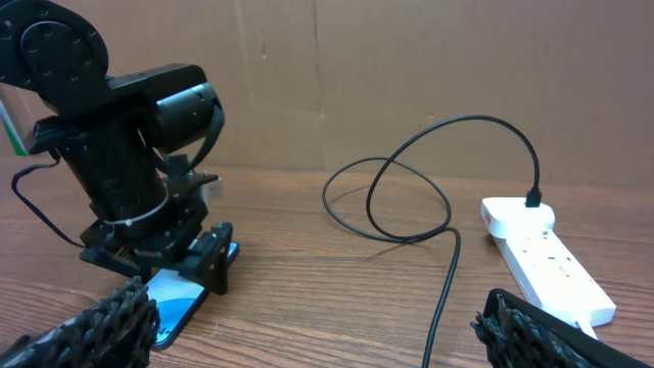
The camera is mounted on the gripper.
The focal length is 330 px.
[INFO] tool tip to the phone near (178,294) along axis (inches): 7.6
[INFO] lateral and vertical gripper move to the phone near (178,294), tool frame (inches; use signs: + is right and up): [-6.1, -7.1]
